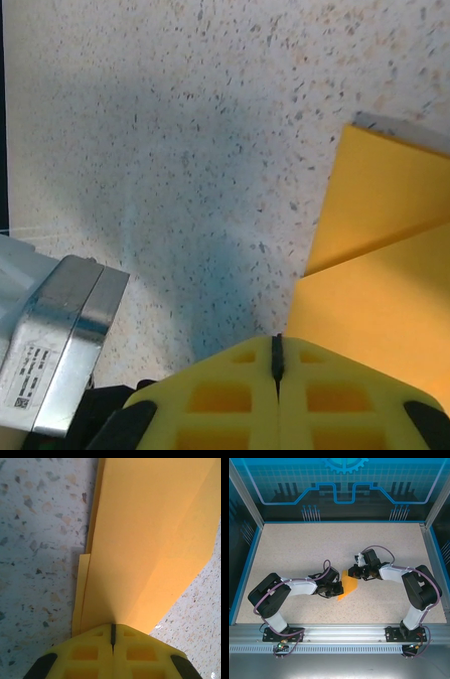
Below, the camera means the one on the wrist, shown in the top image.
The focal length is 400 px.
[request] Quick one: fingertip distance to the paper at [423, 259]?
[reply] 5.4cm.
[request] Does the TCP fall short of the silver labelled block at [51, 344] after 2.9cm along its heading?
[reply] Nope.
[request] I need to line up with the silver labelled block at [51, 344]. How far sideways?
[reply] Left: 6.5cm.
